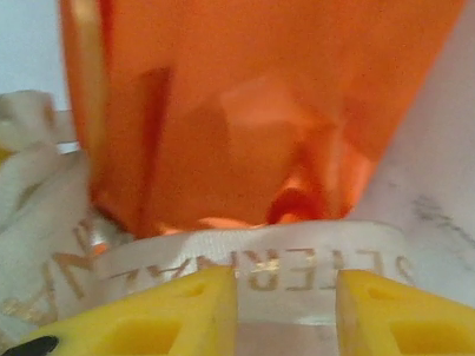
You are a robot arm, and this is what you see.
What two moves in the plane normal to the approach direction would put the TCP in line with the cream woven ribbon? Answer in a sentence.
Centering the claw on the cream woven ribbon means moving it 2.0 inches to the left and 0.2 inches up.

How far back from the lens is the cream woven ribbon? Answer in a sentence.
From the lens, the cream woven ribbon is about 3.5 inches away.

